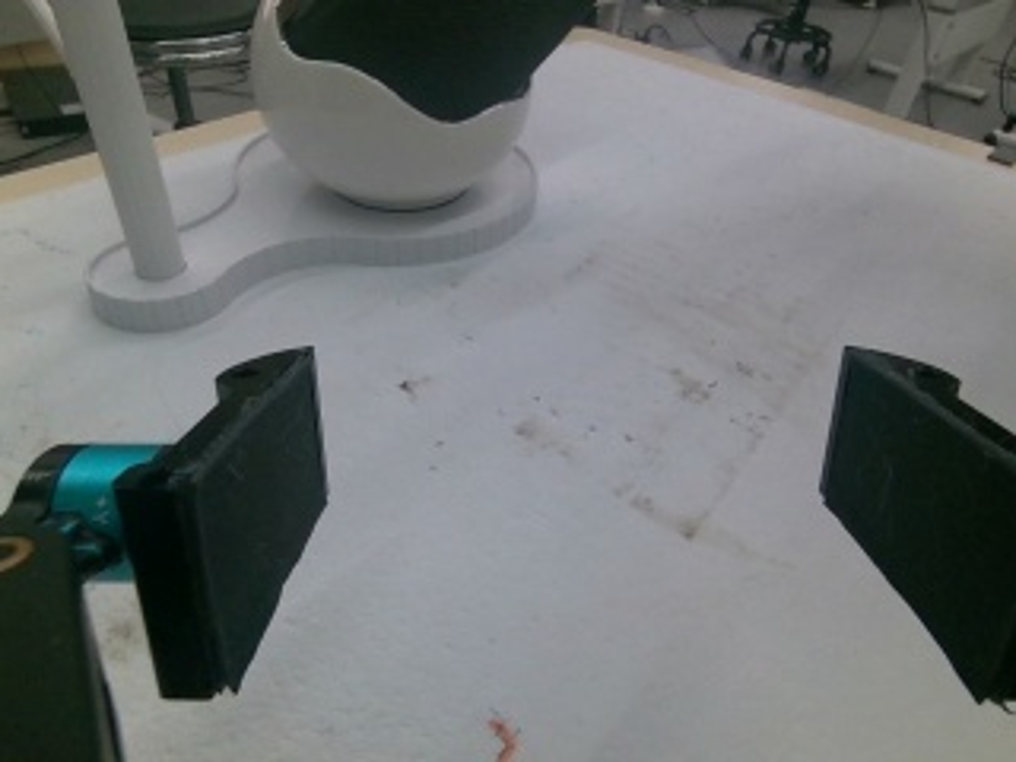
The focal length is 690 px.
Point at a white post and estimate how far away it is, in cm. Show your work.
Position in the image: (100, 61)
Edges: (96, 143), (148, 129)
Span in the image = √((148 - 96)² + (143 - 129)²) = 54 px
Real span ≈ 2.0 cm
Depth = focal length × real span / span in the image = 690 × 2.0 / 54 = 25.6 cm
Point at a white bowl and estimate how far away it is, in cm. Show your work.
Position in the image: (398, 160)
Edges: (253, 76), (490, 168)
Span in the image = √((490 - 253)² + (168 - 76)²) = 254 px
Real span ≈ 11.6 cm
Depth = focal length × real span / span in the image = 690 × 11.6 / 254 = 31.5 cm
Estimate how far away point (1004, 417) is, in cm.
29.6
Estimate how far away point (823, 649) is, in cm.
20.4
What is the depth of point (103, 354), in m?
0.27
